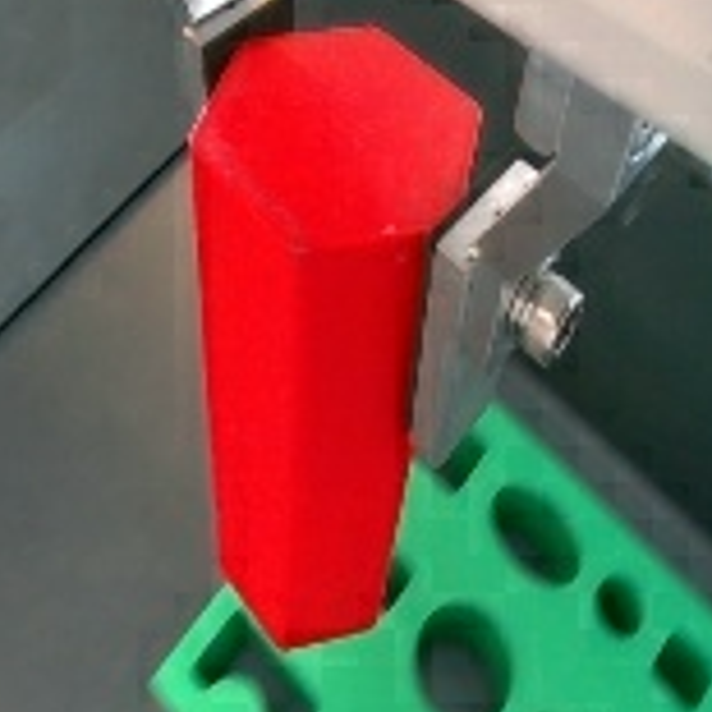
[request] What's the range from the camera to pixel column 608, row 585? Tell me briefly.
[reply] Pixel column 608, row 585 sits about 40.7 centimeters away.
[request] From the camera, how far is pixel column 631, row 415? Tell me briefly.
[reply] Estimated at 47.5 centimeters.
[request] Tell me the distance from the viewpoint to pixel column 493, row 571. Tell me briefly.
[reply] Its depth is about 40.1 centimeters.
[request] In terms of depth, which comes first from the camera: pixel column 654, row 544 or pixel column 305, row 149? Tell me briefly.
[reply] I'd say pixel column 305, row 149.
